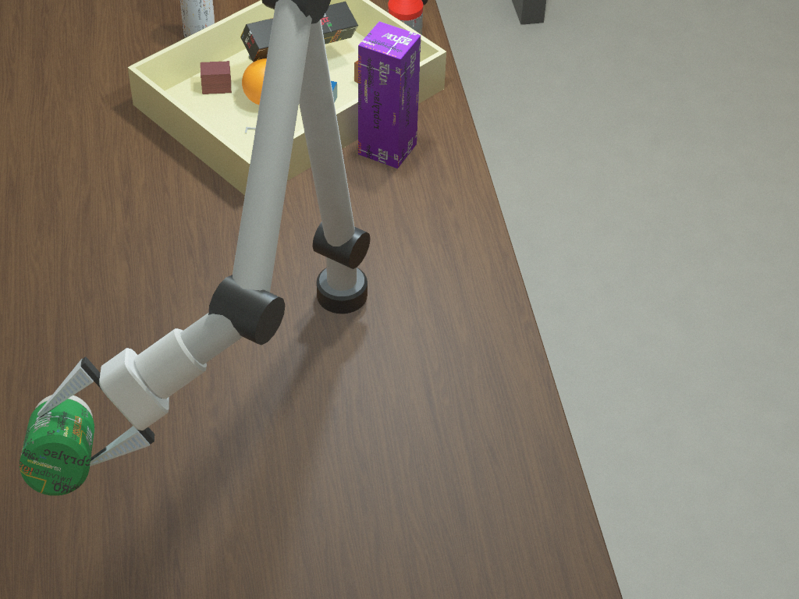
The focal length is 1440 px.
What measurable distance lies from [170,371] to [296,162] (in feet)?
2.49

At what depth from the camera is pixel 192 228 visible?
2100 millimetres

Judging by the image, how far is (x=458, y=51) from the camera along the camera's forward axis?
12.228ft

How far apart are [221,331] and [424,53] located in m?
0.97

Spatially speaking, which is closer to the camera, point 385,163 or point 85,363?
point 85,363

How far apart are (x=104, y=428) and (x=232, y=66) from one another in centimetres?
75.3

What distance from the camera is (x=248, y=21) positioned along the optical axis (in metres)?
2.35

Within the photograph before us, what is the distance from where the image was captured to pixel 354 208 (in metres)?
2.14

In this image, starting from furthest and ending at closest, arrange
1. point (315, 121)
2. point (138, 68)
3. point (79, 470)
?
1. point (138, 68)
2. point (315, 121)
3. point (79, 470)

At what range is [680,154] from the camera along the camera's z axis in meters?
3.47

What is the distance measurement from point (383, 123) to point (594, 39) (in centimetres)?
176.4

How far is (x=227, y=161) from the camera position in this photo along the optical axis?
213.8cm

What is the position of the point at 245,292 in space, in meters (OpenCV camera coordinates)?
(-0.157, -0.008, 1.461)

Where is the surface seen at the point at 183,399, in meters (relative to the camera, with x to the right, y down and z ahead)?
(-0.283, 0.132, 1.884)

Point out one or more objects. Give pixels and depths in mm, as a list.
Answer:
- box (388, 93): 2101 mm

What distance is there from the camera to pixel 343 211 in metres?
1.85

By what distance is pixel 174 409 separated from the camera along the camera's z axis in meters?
1.87

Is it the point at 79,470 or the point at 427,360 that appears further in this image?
the point at 427,360
